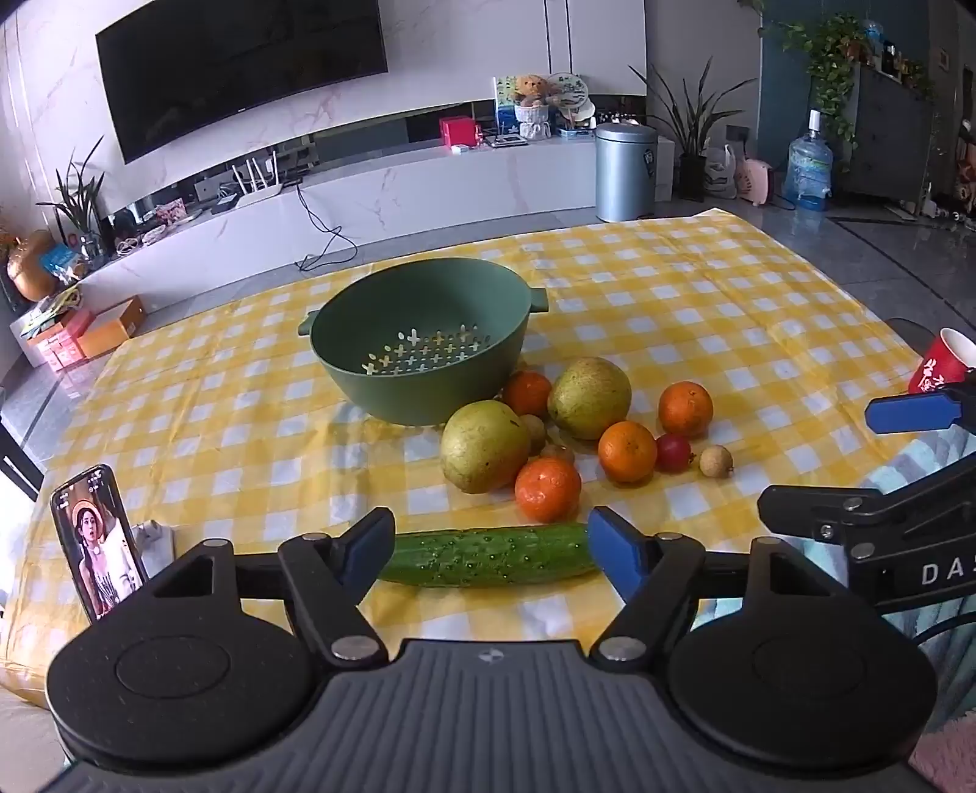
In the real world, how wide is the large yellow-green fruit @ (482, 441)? 6.1 cm
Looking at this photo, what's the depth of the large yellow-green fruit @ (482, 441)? 30.5 cm
